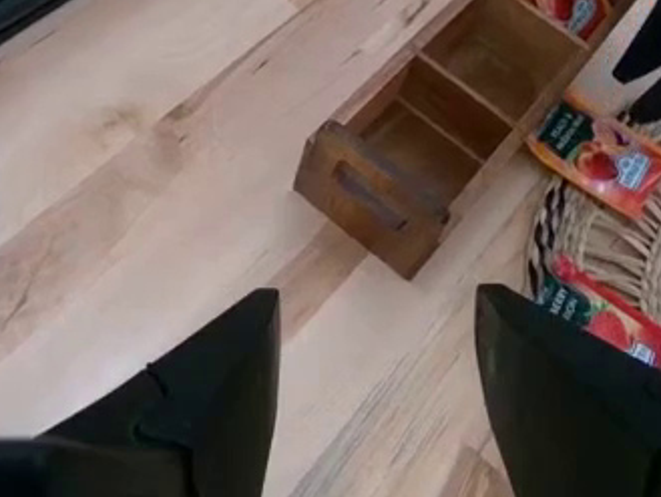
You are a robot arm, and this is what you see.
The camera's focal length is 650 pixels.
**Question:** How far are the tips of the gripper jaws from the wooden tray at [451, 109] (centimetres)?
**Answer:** 25.5 centimetres

